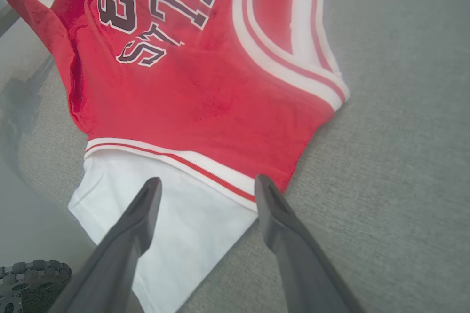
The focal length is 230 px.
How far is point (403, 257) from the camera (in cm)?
9.9
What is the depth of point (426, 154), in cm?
10.9
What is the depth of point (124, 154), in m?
0.179
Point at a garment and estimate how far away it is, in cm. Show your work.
Position in the image: (206, 86)
Opposite edges: (87, 145), (337, 65)
Apparent size = sqrt((337 - 87)^2 + (145 - 65)^2) = 262 px
Real size ≈ 19.2 cm
Distance = focal length * real size / apparent size = 230 * 19.2 / 262 = 16.9 cm
